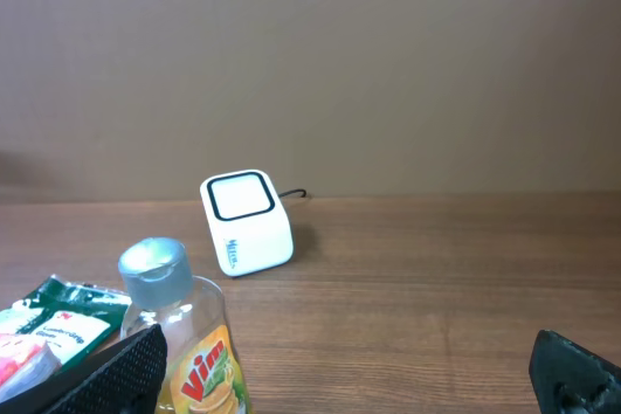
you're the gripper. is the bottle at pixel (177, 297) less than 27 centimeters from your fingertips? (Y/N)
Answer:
Y
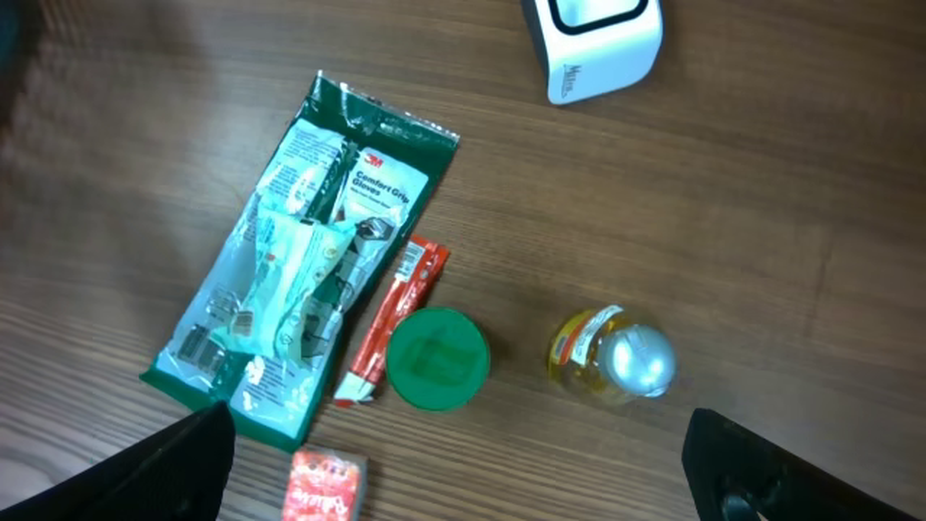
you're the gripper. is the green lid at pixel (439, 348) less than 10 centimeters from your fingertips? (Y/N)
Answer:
N
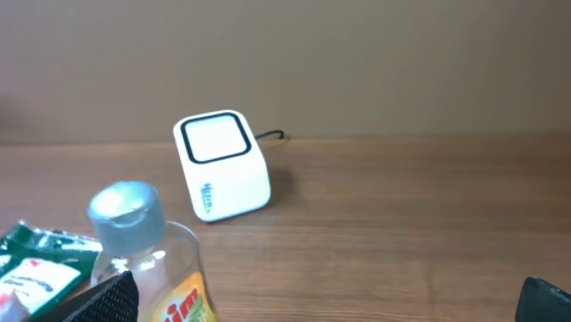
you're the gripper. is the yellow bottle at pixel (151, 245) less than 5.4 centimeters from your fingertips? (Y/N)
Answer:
N
